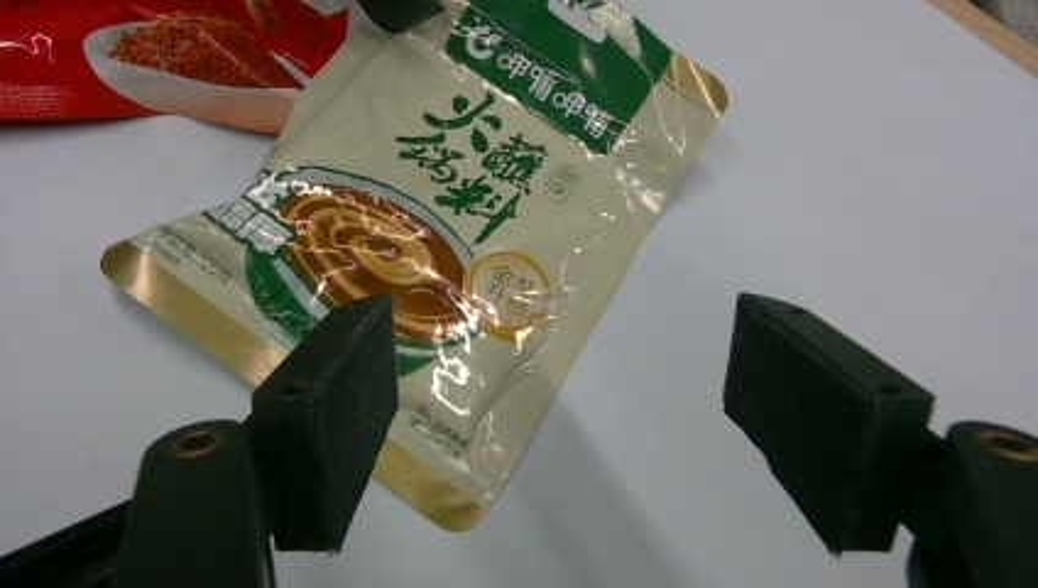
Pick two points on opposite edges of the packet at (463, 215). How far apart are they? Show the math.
True size ≈ 12.3 cm
Endpoints: (303, 95), (595, 314)
Size in pixels = √((595 - 303)² + (314 - 95)²) = 365 px
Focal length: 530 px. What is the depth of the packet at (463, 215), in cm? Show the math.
Distance = focal length · true size / size in pixels = 530 · 12.3 / 365 = 17.9 cm
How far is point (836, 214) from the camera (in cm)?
21.5
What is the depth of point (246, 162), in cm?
18.2
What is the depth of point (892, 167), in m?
0.235
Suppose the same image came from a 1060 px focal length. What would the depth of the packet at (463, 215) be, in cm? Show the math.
Distance = focal length · true size / size in pixels = 1060 · 12.3 / 365 = 35.7 cm
